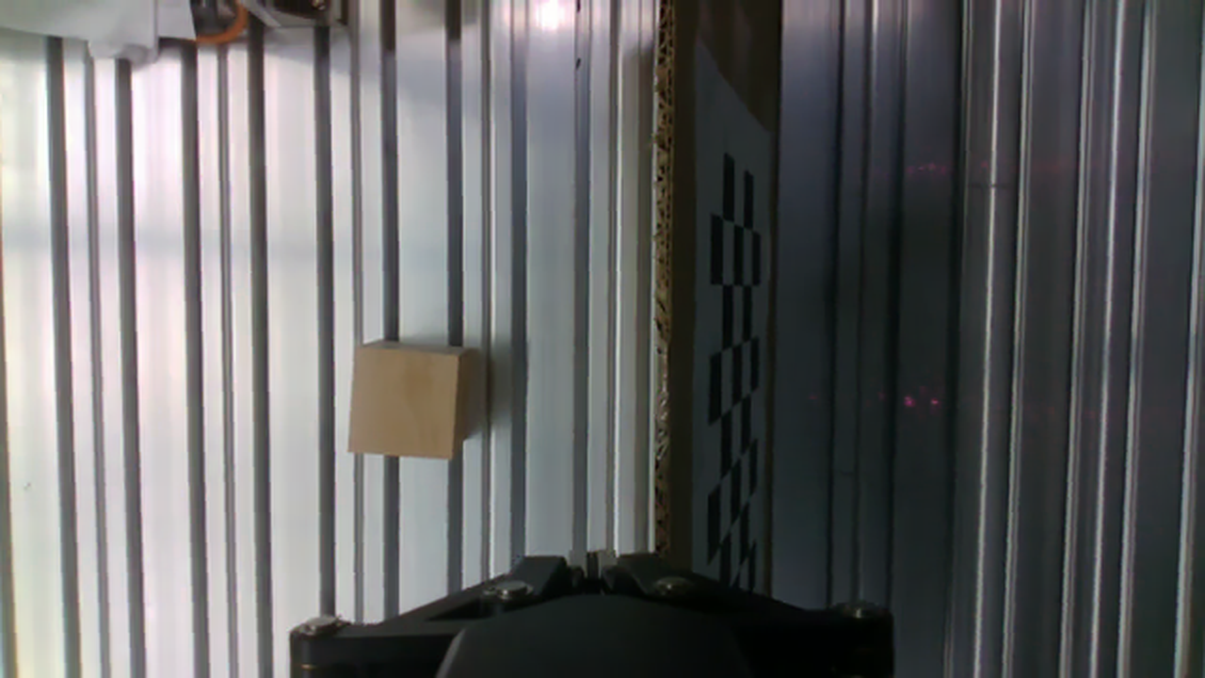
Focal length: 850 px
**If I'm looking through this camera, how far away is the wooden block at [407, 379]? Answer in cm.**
47.8

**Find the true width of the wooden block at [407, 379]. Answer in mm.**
61

